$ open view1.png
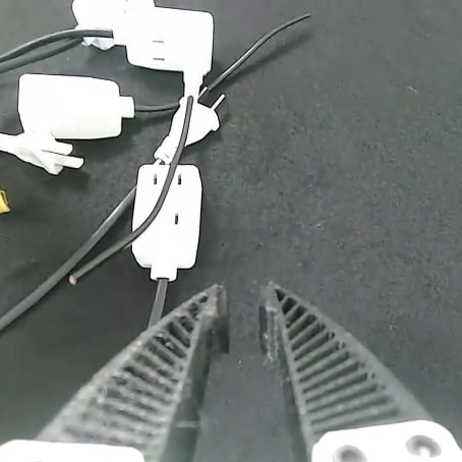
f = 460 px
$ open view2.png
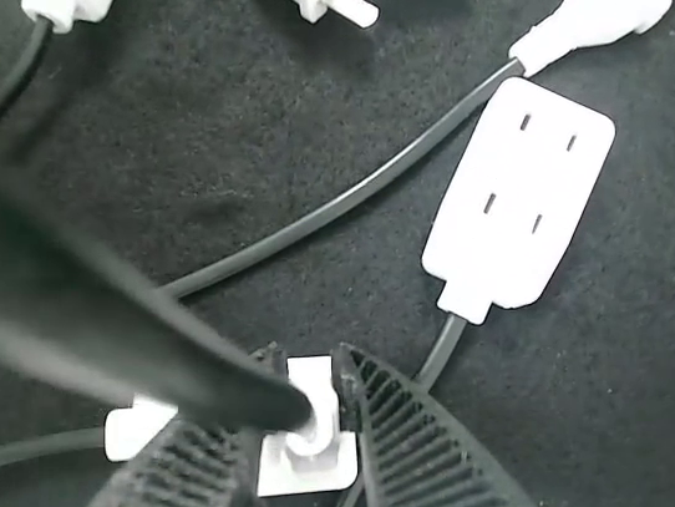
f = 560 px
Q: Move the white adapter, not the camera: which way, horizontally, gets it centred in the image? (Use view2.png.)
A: Left
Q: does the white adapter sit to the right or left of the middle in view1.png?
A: Left
